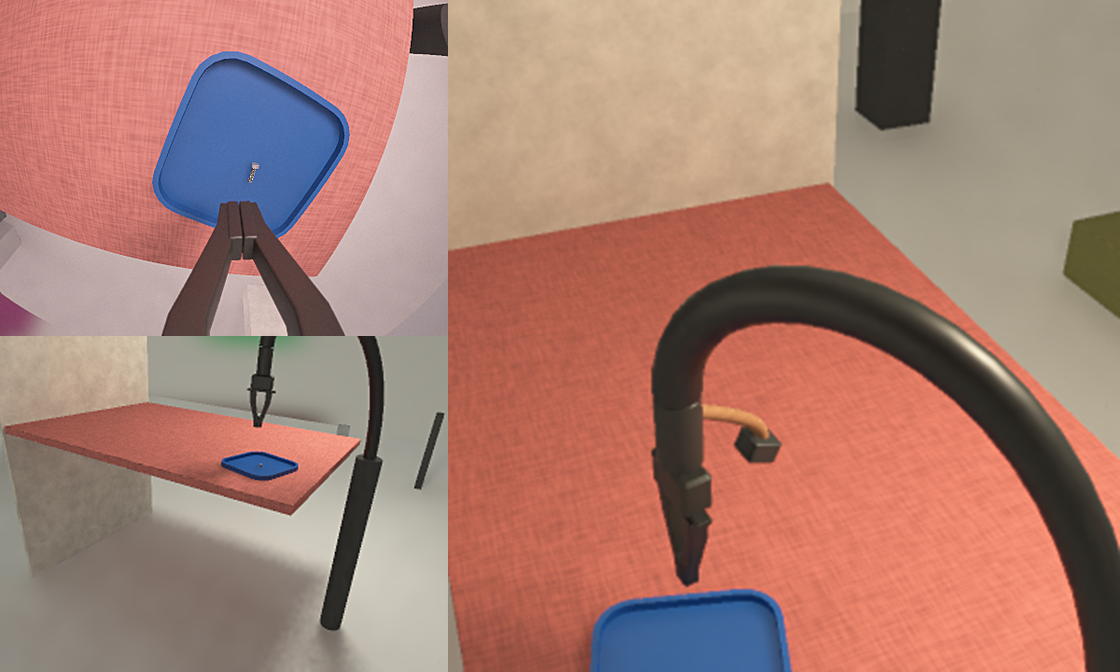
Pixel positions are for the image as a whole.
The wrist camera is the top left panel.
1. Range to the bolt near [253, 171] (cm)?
Looks like 25.0 centimeters.
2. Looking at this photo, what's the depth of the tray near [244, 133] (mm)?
Maybe 238 millimeters.
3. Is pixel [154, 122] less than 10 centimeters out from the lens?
No
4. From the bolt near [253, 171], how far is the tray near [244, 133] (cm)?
Around 4.5 centimeters, point to point.
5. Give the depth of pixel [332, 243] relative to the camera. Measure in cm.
It's roughly 32.0 centimeters from the lens.
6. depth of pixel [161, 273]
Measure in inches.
That's 56.9 inches.
